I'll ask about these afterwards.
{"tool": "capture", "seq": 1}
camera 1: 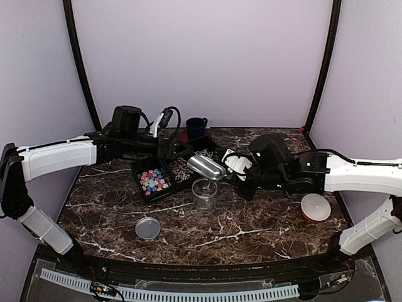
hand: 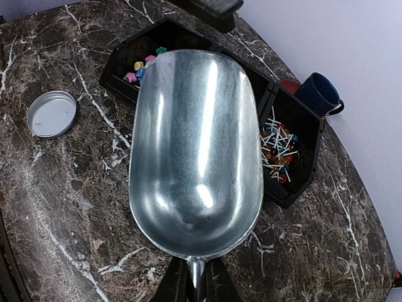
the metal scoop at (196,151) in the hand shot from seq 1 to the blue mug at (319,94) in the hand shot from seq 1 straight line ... 37.9 centimetres.
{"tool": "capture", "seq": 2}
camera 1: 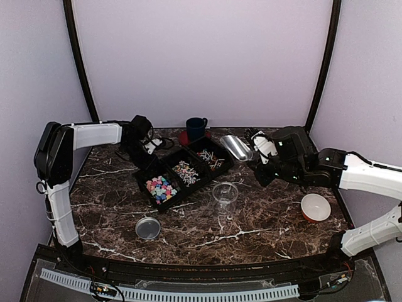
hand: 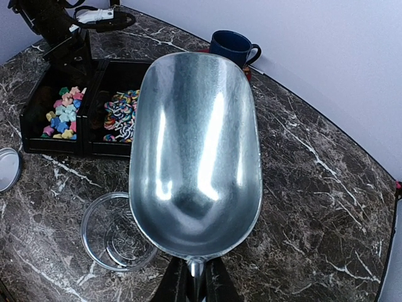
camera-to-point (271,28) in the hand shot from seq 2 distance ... 44.6 centimetres.
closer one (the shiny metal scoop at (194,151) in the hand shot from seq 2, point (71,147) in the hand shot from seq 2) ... The shiny metal scoop at (194,151) in the hand shot from seq 2.
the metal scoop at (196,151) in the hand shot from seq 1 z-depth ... 10.4 centimetres.
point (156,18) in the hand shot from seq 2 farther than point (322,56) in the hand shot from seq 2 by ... 22.1 centimetres.
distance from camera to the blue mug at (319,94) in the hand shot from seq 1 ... 36.9 centimetres.
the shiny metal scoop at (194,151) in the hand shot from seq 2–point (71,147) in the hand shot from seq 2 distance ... 25.9 centimetres.
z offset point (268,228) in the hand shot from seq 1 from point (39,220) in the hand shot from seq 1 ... 9.4 centimetres.
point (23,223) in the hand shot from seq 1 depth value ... 21.5 centimetres.
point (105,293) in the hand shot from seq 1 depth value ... 21.5 centimetres.
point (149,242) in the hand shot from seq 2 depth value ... 28.3 centimetres.
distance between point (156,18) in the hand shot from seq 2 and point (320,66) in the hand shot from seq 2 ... 53.7 centimetres.
